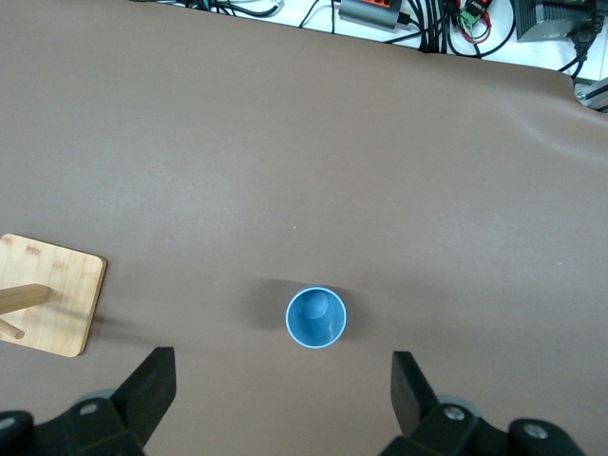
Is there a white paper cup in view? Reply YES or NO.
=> NO
